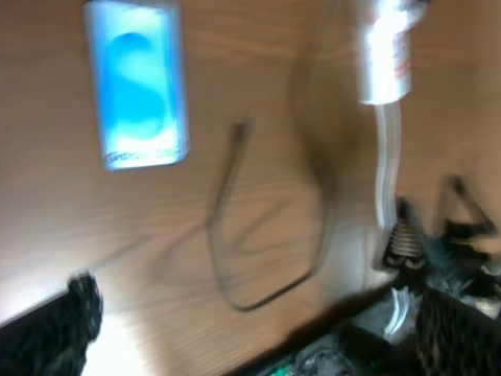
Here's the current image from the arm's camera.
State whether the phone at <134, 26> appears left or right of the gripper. Left.
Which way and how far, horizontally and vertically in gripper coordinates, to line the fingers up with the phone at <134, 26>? Left: 12 centimeters, up: 7 centimeters.
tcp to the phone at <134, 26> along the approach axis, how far About 29 centimeters.
